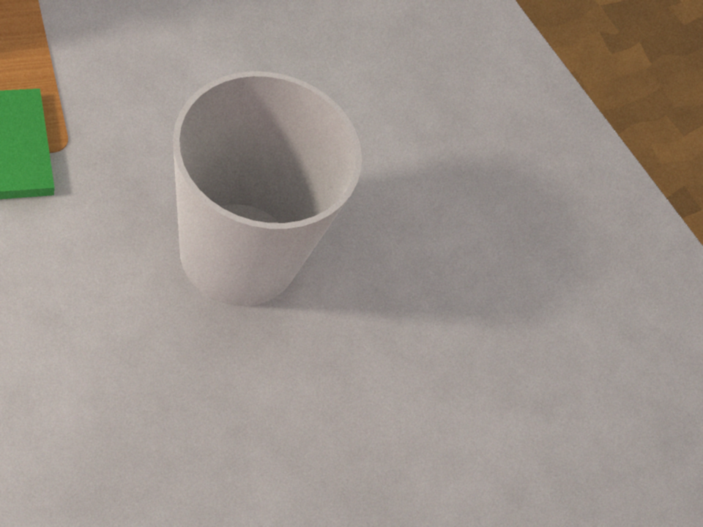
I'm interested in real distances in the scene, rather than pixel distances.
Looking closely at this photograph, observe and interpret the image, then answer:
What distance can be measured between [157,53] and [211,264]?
6.57 inches

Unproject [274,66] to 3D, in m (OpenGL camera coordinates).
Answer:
(-0.044, 0.113, -0.805)

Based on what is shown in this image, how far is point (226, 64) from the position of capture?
798 mm

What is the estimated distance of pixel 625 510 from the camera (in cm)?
70.7

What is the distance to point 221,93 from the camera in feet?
2.207

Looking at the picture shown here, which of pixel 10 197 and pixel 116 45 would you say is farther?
pixel 116 45

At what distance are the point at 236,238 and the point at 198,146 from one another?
6.7cm

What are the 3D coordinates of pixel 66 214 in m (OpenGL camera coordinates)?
(-0.148, 0.025, -0.726)

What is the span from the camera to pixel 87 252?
2.354 feet

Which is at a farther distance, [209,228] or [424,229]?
[424,229]

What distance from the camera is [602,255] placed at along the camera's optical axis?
30.91 inches

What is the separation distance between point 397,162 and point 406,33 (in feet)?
0.313

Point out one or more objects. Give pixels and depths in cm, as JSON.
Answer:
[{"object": "cup", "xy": [260, 176], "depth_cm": 72.9}]

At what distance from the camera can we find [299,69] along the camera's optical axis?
0.807 metres

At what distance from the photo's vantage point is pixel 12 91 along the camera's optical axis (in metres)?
0.747

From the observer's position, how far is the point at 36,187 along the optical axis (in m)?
0.720

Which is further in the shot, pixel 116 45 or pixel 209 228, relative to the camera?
pixel 116 45
